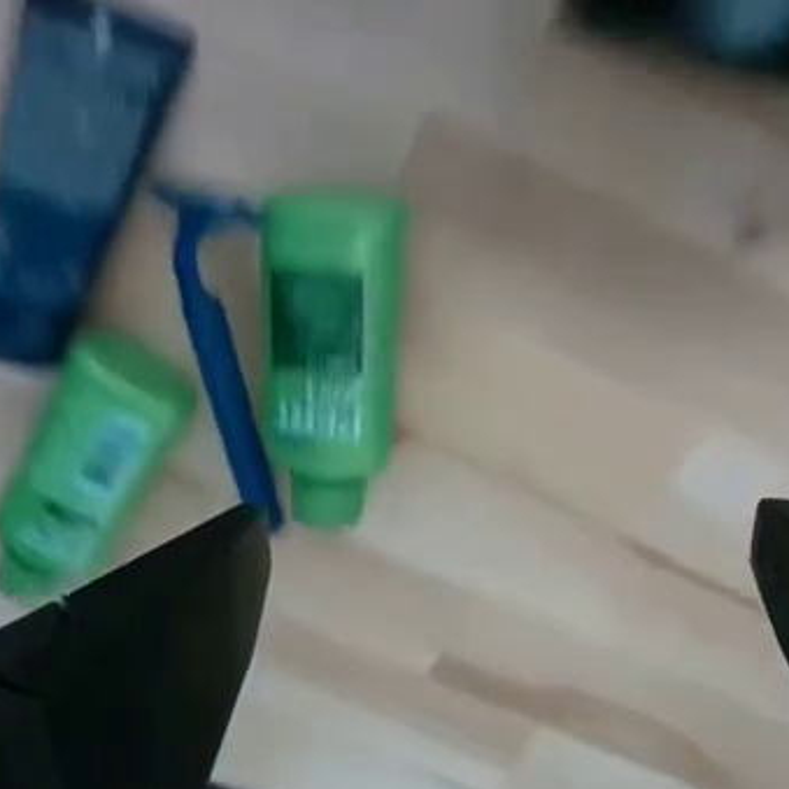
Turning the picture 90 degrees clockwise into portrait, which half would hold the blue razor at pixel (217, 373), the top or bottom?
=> top
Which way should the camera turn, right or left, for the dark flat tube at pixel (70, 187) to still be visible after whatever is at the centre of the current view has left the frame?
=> left
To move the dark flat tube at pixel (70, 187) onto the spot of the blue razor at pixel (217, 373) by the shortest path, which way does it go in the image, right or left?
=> right
